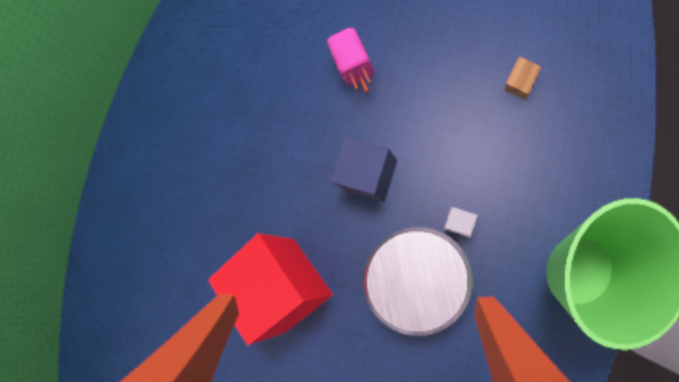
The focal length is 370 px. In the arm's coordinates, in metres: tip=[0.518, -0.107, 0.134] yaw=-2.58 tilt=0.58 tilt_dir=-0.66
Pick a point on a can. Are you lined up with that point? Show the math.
Can: at (418, 281)
Spot straight below the gripper: (419, 281)
Offset right in the picture ≈ 0.000 m
Offset up in the picture ≈ 0.000 m
Picture right, in the arm's axes = (cos(yaw), sin(yaw)) = (cos(-2.58), sin(-2.58)) = (-0.846, -0.533)
Picture up, in the arm's axes = (-sin(yaw), cos(yaw)) = (0.533, -0.846)
Move = offset right · picture right + offset up · picture up = 0.000 · (-0.846, -0.533) + 0.000 · (0.533, -0.846) = (0.000, 0.000) m
Goal = tip + move = (0.518, -0.107) + (0.000, 0.000) = (0.518, -0.107) m
Distance to move = √(0.000² + 0.000²) = 0.000 m
Lined up (within 0.02 m)? 0.000 < 0.02, so yes
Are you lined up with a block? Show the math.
Block: at (461, 222)
Spot straight below the gripper: (419, 281)
Offset right in the picture ≈ 0.033 m
Offset up in the picture ≈ 0.045 m
Picture right, in the arm's axes = (cos(yaw), sin(yaw)) = (cos(-2.58), sin(-2.58)) = (-0.846, -0.533)
Picture up, in the arm's axes = (-sin(yaw), cos(yaw)) = (0.533, -0.846)
Move = offset right · picture right + offset up · picture up = 0.033 · (-0.846, -0.533) + 0.045 · (0.533, -0.846) = (-0.004, -0.056) m
Goal = tip + move = (0.518, -0.107) + (-0.004, -0.056) = (0.514, -0.163) m
Distance to move = √((-0.004)² + (-0.056)²) = 0.056 m
Lined up (within 0.02 m)? 0.056 ≥ 0.02, so no
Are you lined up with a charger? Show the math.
Charger: at (352, 59)
Spot straight below the gripper: (419, 281)
Offset right in the picture ≈ -0.057 m
Offset up in the picture ≈ 0.194 m
Picture right, in the arm's axes = (cos(yaw), sin(yaw)) = (cos(-2.58), sin(-2.58)) = (-0.846, -0.533)
Picture up, in the arm's axes = (-sin(yaw), cos(yaw)) = (0.533, -0.846)
Move = offset right · picture right + offset up · picture up = -0.057 · (-0.846, -0.533) + 0.194 · (0.533, -0.846) = (0.152, -0.134) m
Goal = tip + move = (0.518, -0.107) + (0.152, -0.134) = (0.670, -0.241) m
Distance to move = √(0.152² + (-0.134)²) = 0.203 m
Lined up (within 0.02 m)? 0.203 ≥ 0.02, so no
